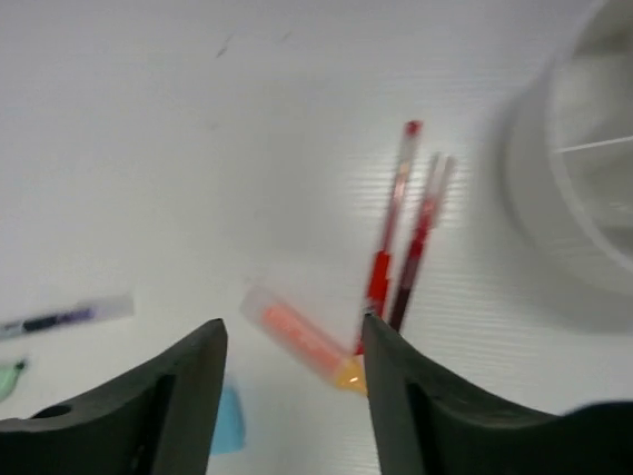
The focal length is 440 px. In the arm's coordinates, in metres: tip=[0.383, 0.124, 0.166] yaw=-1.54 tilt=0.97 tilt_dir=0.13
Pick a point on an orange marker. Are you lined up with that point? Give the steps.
Orange marker: pixel (333, 362)
Where the gripper would land, going straight down: (334, 318)
Gap right in the picture ≈ 0.000 m
Gap up in the picture ≈ -0.027 m
Picture right, in the arm's axes = (cos(yaw), sin(yaw)) = (cos(-1.54), sin(-1.54)) = (0.031, -1.000)
Picture up, in the arm's axes = (-sin(yaw), cos(yaw)) = (1.000, 0.031)
Move = gap right × picture right + gap up × picture up = 0.000 × (0.031, -1.000) + (-0.027) × (1.000, 0.031) = (-0.027, -0.001) m
Target = tip + move = (0.383, 0.124) + (-0.027, -0.001) = (0.356, 0.123) m
Distance to move = √((-0.027)² + (-0.001)²) = 0.027 m
Lined up (within 0.02 m)? 0.027 ≥ 0.02, so no
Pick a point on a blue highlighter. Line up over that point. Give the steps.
Blue highlighter: pixel (229, 433)
Where the gripper would land, going straight down: (334, 318)
Gap right in the picture ≈ -0.066 m
Gap up in the picture ≈ -0.071 m
Picture right, in the arm's axes = (cos(yaw), sin(yaw)) = (cos(-1.54), sin(-1.54)) = (0.031, -1.000)
Picture up, in the arm's axes = (-sin(yaw), cos(yaw)) = (1.000, 0.031)
Move = gap right × picture right + gap up × picture up = -0.066 × (0.031, -1.000) + (-0.071) × (1.000, 0.031) = (-0.073, 0.064) m
Target = tip + move = (0.383, 0.124) + (-0.073, 0.064) = (0.310, 0.188) m
Distance to move = √((-0.073)² + 0.064²) = 0.097 m
Lined up before moving (within 0.02 m)? 0.097 ≥ 0.02, so no
